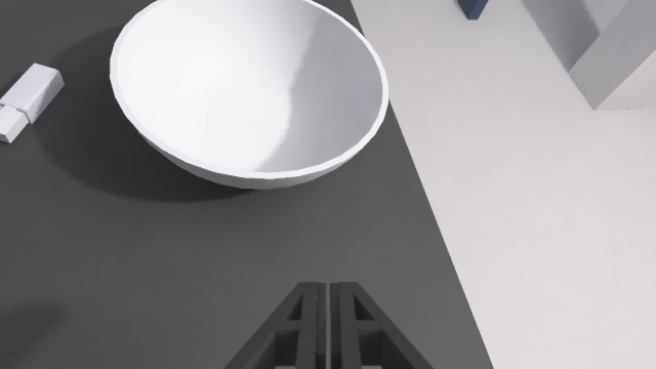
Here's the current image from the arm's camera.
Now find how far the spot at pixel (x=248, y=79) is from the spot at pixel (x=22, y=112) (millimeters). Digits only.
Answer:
116
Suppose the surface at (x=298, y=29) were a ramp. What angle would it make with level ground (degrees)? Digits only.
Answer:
65
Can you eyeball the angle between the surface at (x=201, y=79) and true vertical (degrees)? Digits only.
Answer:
52
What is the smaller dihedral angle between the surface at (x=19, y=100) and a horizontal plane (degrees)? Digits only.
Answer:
0
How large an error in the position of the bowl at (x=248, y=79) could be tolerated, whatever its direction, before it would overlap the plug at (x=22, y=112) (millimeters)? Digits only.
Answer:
48
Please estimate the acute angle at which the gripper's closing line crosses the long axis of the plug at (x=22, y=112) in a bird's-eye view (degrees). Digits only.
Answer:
78
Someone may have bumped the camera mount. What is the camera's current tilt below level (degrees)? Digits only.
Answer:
54
